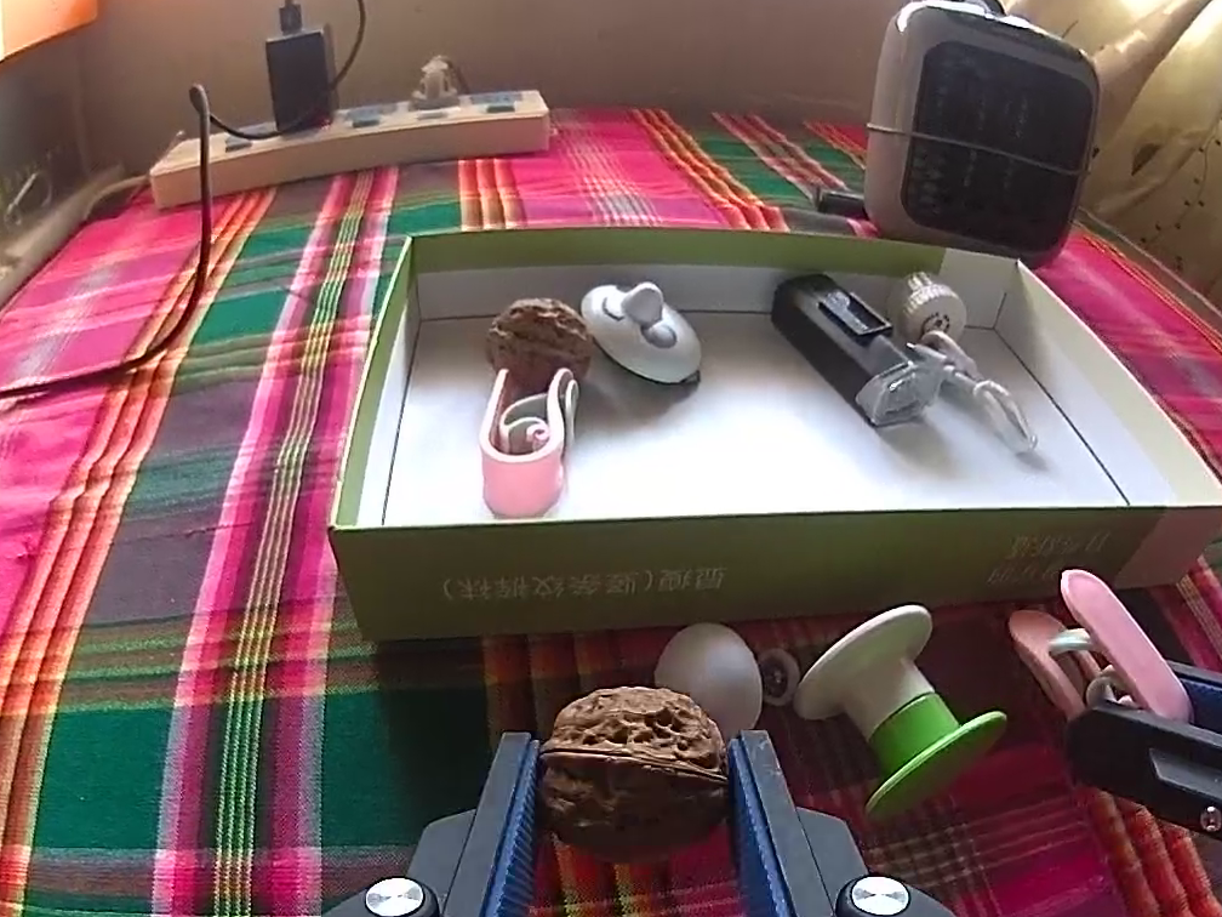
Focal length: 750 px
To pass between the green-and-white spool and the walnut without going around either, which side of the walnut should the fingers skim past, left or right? Right
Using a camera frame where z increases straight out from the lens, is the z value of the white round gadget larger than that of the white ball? Yes
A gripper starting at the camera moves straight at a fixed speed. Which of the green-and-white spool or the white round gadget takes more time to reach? The white round gadget
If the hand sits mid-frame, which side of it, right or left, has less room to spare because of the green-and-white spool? Right
